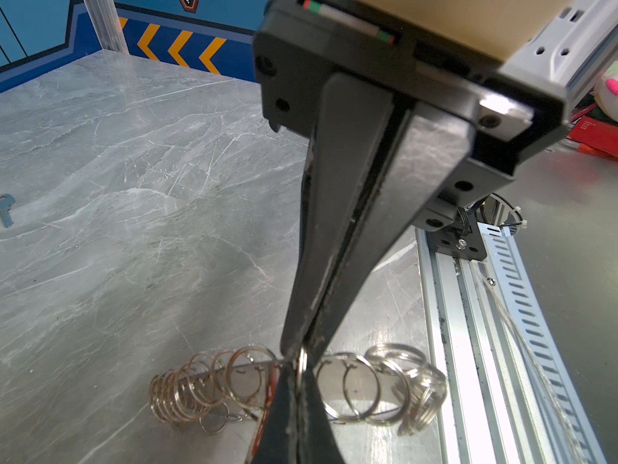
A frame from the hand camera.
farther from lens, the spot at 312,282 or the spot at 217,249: spot at 217,249
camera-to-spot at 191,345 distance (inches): 8.9
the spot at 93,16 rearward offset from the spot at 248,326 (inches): 12.8
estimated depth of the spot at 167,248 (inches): 11.0
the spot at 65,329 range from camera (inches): 8.5
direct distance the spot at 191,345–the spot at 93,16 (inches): 30.2
